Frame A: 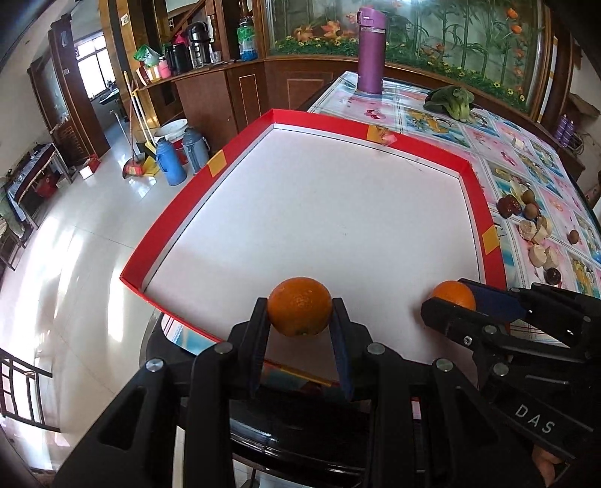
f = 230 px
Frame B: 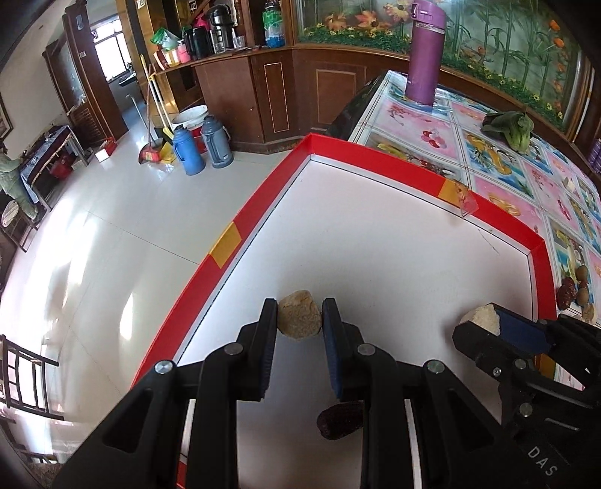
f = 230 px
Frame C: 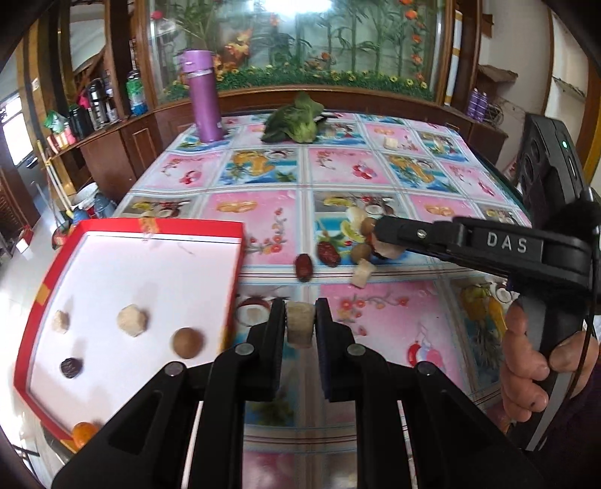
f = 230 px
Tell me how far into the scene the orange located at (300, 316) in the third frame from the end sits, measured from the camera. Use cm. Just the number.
10.2
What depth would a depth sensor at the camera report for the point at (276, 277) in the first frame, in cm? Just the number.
15.3
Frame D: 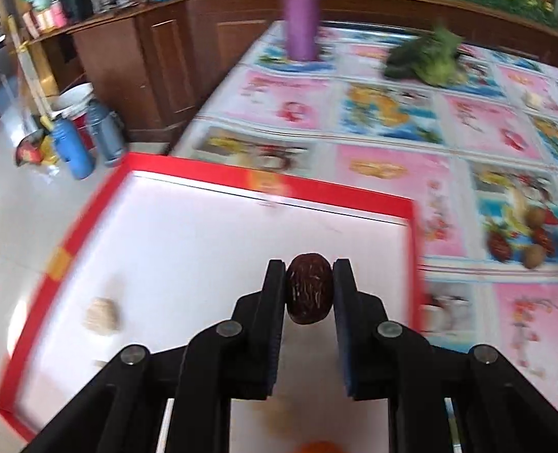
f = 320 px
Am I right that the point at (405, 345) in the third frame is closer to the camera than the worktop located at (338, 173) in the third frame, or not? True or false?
true
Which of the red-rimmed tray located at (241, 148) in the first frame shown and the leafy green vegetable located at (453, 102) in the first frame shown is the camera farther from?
leafy green vegetable
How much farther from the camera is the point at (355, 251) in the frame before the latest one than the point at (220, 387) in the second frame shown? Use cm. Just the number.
16.1
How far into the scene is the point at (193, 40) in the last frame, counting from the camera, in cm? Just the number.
124.6
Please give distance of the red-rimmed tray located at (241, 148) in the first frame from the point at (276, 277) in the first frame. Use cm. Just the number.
15.2
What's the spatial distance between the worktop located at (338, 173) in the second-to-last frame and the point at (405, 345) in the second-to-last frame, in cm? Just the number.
27.1
